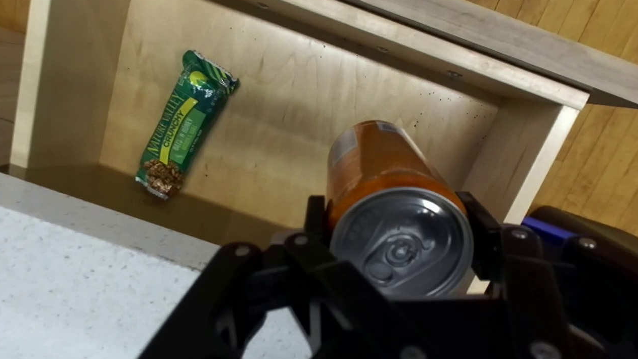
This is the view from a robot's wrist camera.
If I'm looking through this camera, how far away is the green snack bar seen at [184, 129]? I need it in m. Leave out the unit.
0.328

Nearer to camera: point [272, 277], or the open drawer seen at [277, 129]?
point [272, 277]

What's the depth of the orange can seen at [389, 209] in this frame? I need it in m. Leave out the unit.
0.139

